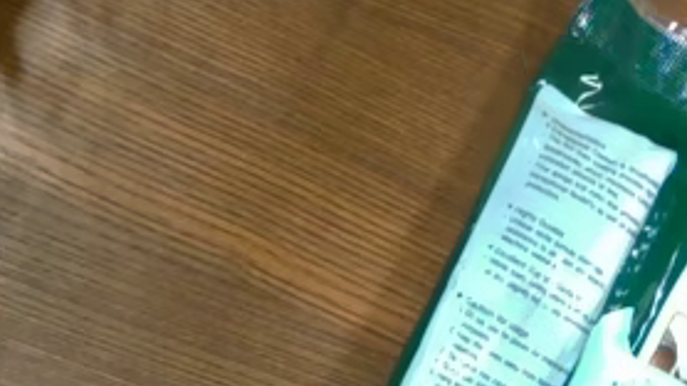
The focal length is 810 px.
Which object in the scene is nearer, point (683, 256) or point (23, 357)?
point (23, 357)

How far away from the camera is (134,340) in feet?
0.820

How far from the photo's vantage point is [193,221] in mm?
257

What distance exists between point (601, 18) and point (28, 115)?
0.632 ft

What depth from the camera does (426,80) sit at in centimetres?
27.5

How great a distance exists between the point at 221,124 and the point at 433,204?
75 mm

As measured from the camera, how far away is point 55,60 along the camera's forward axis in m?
0.256

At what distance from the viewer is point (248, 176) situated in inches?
10.30

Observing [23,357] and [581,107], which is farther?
[581,107]

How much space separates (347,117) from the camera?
26.9 centimetres

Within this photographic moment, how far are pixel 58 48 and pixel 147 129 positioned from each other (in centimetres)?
3.9

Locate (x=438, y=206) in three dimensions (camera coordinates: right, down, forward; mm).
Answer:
(32, 5, 271)

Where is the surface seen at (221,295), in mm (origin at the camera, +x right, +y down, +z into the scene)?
(-39, 33, 256)

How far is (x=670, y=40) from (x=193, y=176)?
0.556ft

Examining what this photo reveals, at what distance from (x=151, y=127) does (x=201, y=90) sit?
0.066 ft

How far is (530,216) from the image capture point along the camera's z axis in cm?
26.1

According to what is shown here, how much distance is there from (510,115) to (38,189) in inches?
6.23

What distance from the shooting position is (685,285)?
10.55 inches

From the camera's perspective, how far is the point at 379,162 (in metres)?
0.269

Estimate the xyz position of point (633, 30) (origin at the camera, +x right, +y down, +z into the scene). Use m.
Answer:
(0.099, -0.055, 0.278)
